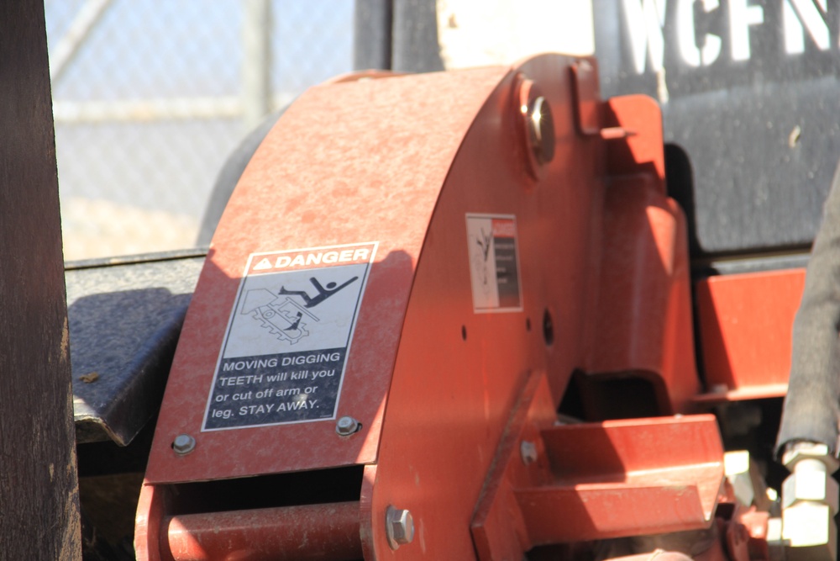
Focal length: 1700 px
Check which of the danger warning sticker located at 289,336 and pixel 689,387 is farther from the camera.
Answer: pixel 689,387
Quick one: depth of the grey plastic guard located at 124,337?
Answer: 1.22 meters
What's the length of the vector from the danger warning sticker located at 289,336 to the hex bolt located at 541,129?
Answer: 0.32 meters
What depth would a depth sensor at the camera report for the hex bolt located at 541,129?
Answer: 1.34 meters
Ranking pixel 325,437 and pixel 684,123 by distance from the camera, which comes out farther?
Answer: pixel 684,123
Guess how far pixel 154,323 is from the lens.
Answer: 1.23 meters
